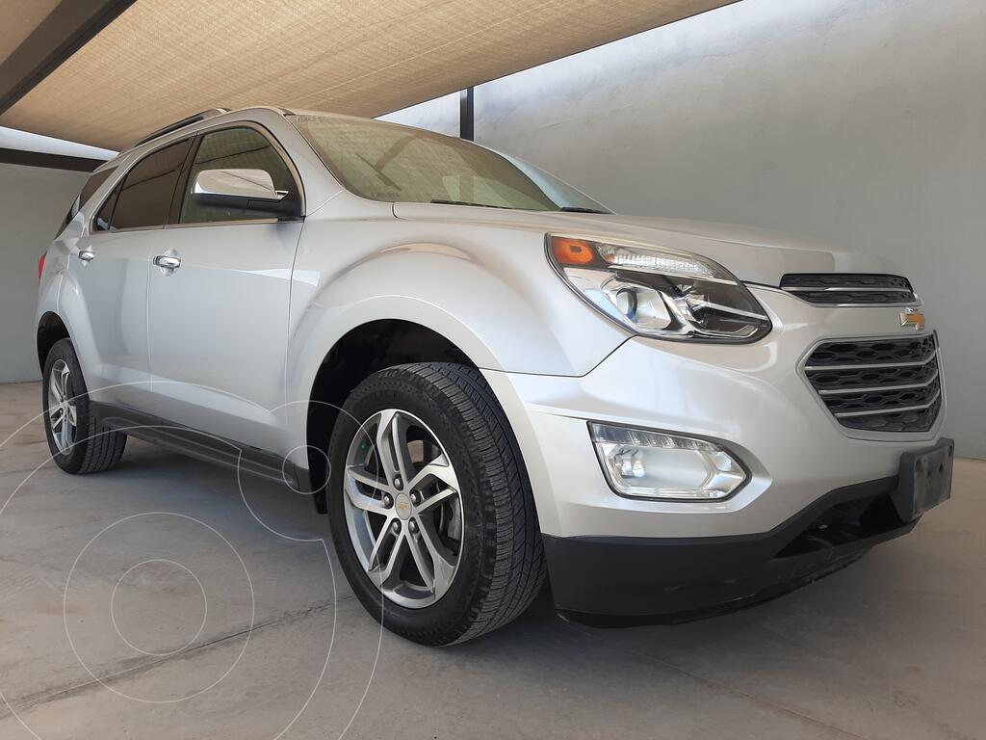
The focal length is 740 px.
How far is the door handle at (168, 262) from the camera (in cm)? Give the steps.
Opposite edges: (153, 258), (180, 265)
Real size ≈ 9.9 cm
Apparent size = √((180 − 153)² + (265 − 258)²) = 28 px
Distance from the camera = focal length × real size / apparent size = 740 × 9.9 / 28 = 261.6 cm
